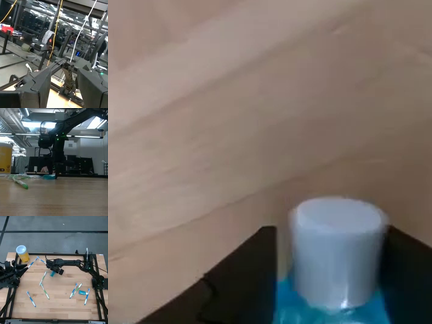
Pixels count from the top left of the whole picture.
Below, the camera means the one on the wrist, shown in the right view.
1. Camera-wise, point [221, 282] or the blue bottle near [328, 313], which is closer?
The nearer one is point [221, 282].
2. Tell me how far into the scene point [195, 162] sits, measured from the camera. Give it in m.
0.108 metres or so.
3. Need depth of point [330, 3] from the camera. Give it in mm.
Point [330, 3] sits about 90 millimetres away.
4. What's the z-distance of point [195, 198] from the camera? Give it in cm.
Close to 11.0 centimetres.
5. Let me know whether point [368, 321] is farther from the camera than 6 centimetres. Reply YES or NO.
YES
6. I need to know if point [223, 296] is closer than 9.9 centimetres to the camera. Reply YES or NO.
YES
